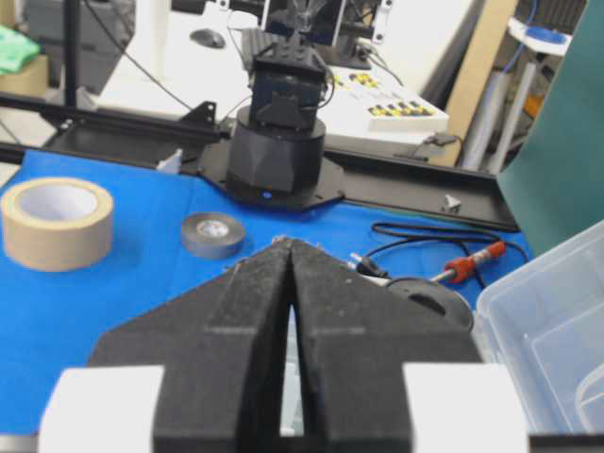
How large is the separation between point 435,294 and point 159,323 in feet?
1.422

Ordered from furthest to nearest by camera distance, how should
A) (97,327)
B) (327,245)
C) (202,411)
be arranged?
(327,245) → (97,327) → (202,411)

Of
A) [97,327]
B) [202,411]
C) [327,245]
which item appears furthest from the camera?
[327,245]

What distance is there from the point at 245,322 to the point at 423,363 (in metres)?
0.030

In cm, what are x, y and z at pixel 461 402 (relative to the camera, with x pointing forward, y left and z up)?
(7.8, -2.1, -2.1)

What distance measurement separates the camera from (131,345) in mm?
87

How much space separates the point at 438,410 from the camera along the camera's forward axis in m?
0.078

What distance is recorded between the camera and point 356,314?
0.101 metres

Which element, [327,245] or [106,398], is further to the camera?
[327,245]

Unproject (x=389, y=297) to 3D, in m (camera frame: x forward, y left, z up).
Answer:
(0.109, -0.016, -0.011)

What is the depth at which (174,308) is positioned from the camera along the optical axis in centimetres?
10.4

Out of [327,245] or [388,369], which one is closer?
[388,369]

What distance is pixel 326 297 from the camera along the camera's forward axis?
107 mm

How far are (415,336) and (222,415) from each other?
0.031m

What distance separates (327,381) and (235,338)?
0.020m

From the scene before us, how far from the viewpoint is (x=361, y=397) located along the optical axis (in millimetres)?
79

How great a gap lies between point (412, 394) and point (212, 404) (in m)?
0.025

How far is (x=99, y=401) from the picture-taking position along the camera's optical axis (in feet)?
0.255

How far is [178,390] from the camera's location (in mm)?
78

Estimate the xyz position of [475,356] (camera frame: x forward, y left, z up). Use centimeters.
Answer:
(8.3, -2.4, -1.6)

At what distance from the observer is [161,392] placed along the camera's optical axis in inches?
3.08
